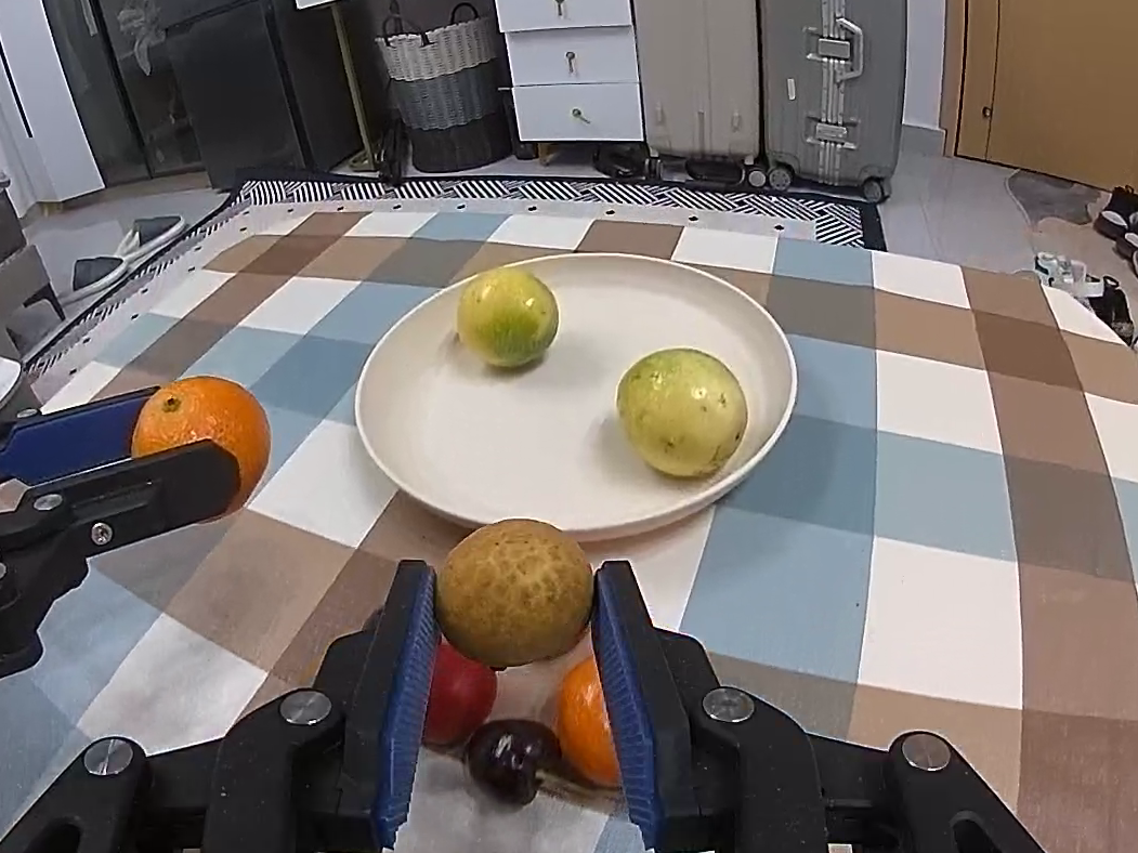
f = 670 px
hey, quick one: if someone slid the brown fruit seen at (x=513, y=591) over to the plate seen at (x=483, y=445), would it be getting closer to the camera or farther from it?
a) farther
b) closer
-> a
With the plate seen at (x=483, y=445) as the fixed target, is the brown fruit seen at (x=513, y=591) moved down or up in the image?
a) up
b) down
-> a
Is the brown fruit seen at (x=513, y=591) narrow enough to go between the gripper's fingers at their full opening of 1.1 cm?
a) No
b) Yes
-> a
